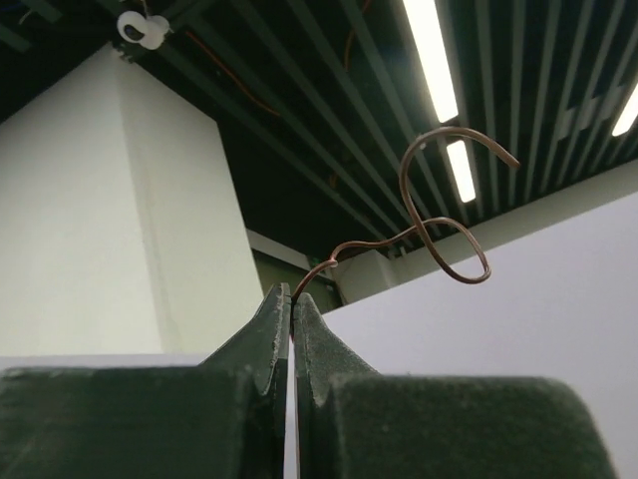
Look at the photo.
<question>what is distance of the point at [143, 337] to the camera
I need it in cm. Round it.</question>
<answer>Roughly 108 cm.</answer>
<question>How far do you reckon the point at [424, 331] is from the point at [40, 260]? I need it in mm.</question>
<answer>Roughly 1194 mm.</answer>
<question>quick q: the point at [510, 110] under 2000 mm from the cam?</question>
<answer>No.</answer>
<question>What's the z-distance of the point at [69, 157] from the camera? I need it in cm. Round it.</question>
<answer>Roughly 134 cm.</answer>
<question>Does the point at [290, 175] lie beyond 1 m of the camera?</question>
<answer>Yes.</answer>
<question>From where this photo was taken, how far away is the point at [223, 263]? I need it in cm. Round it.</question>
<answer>Roughly 149 cm.</answer>
